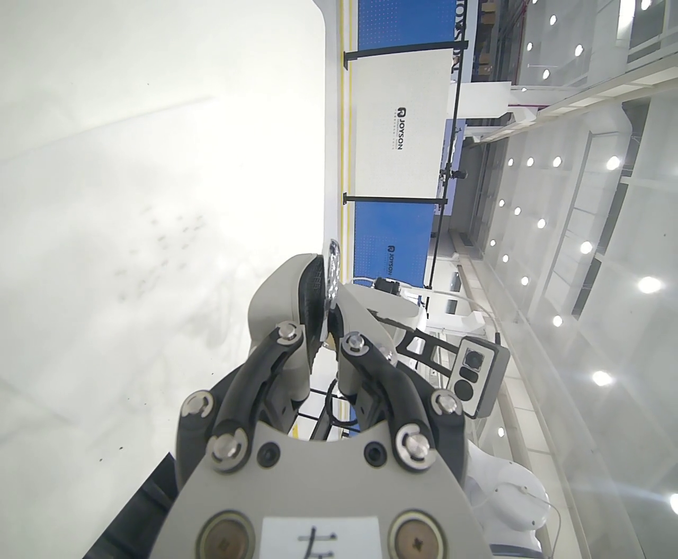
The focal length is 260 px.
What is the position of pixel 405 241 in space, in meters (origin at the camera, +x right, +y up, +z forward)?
(0.898, 0.451, 3.007)

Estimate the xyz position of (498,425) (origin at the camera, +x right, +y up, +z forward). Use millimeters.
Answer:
(4912, -4264, 7088)

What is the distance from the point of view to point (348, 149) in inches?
109.58

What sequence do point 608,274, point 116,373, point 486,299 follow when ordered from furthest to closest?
point 486,299 > point 608,274 > point 116,373

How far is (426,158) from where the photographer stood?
2.554m

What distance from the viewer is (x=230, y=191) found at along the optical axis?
1.080 ft

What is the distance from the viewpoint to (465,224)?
34.928ft

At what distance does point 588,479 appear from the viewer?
5.309m

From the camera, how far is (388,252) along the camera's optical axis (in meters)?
3.138

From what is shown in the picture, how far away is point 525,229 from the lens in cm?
872.4

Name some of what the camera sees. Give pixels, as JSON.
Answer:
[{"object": "lock", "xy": [333, 269]}]

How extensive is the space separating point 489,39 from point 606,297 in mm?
9086

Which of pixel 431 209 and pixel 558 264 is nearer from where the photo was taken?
pixel 431 209

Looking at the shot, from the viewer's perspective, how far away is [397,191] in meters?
2.806

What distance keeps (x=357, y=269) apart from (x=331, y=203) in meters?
1.032

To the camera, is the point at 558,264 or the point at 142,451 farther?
the point at 558,264

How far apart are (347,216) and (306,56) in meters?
2.693

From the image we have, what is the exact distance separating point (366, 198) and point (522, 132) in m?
10.345
